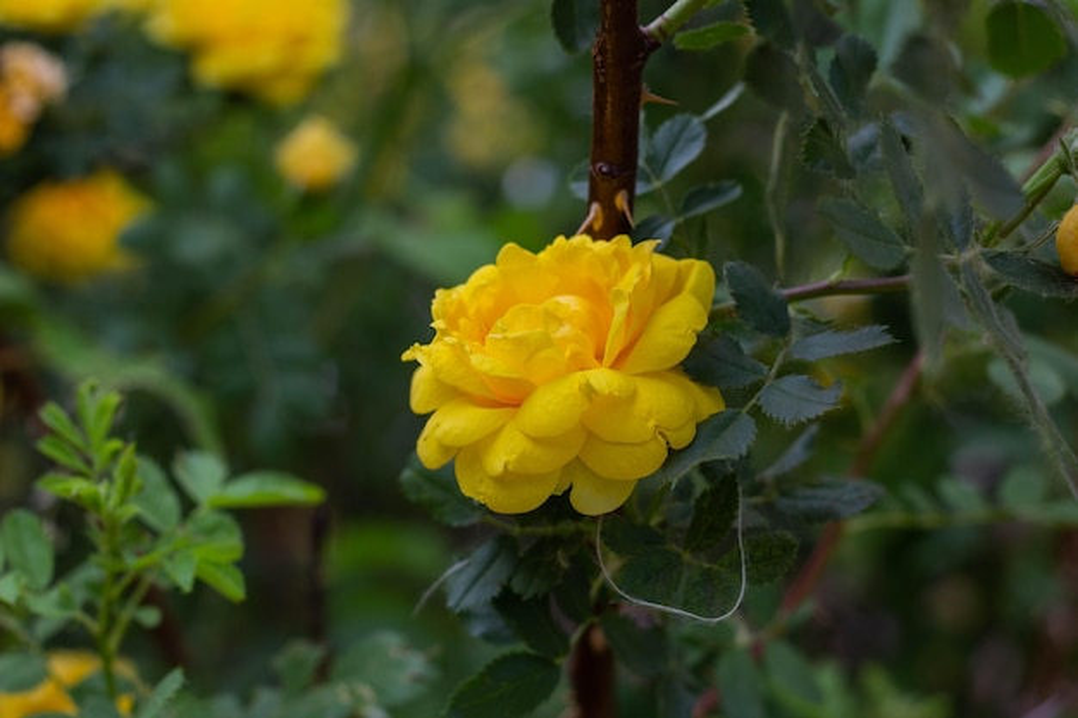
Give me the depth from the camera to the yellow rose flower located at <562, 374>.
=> Maybe 31.6 centimeters.
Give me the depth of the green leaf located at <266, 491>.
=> Maybe 39.4 centimeters.
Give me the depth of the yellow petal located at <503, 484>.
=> Maybe 31.7 centimeters.
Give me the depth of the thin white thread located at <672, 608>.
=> Maybe 32.1 centimeters.
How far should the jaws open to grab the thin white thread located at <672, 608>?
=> Approximately 2.5 centimeters.
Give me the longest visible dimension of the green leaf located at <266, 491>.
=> About 2.5 centimeters.
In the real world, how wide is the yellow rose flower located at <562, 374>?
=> I'd say 5.9 centimeters.
